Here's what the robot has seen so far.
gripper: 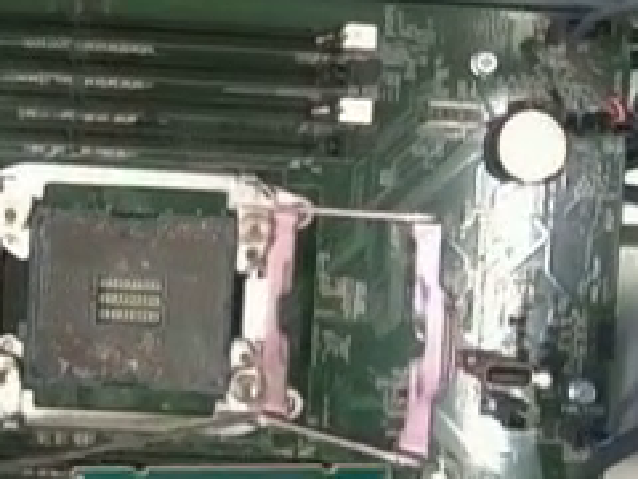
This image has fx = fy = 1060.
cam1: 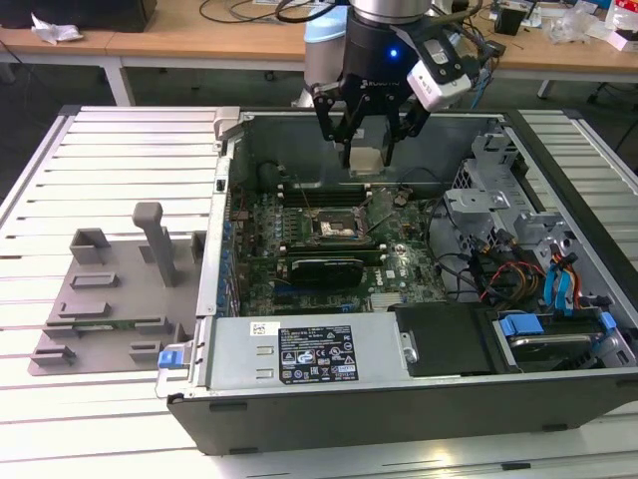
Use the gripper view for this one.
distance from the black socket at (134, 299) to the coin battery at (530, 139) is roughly 12cm
